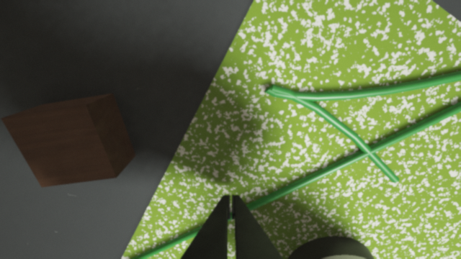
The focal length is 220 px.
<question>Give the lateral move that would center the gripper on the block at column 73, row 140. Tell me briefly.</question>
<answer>Something like 7.6 centimeters to the left.</answer>
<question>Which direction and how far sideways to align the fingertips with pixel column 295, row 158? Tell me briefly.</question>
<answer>My estimate is 3.9 centimeters to the right.</answer>
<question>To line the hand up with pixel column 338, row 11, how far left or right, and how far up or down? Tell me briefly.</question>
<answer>5.1 centimeters to the right and 10.1 centimeters up, then it's aligned.</answer>
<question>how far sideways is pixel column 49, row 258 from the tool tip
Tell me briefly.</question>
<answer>14.3 centimeters to the left, approximately.</answer>
